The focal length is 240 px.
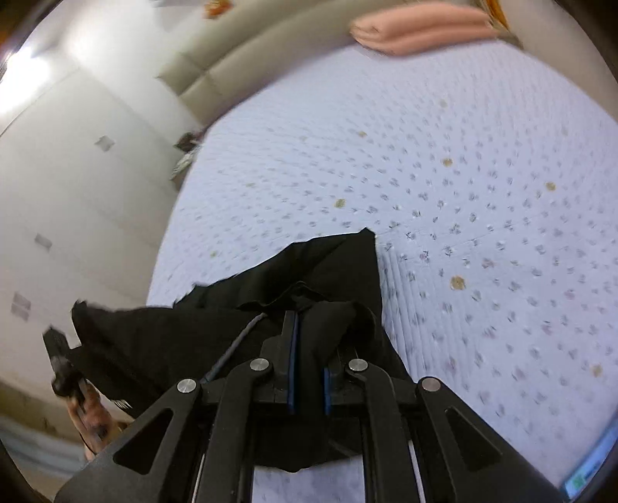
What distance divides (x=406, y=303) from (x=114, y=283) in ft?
4.977

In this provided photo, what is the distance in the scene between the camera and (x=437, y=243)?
28.0cm

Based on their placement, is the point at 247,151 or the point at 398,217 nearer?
the point at 398,217

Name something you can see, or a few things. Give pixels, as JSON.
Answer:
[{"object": "black garment", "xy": [216, 321]}]

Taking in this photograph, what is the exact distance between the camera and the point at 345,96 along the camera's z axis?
1.969ft

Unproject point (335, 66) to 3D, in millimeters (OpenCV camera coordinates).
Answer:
(126, -854, 809)

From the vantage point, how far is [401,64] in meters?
0.570

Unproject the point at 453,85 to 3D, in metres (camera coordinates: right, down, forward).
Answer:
(0.371, -0.437, 0.400)

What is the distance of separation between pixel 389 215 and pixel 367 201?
1.97 inches

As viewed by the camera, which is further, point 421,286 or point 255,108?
point 255,108

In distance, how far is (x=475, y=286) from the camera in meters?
0.229

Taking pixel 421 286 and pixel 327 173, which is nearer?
pixel 421 286

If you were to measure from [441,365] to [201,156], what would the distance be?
3.961 feet

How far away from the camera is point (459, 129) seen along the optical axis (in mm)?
336

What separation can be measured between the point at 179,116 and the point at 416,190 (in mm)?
2015

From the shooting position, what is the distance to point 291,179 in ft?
1.668

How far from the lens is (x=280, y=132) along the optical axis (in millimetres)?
674

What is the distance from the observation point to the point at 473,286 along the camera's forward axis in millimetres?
230
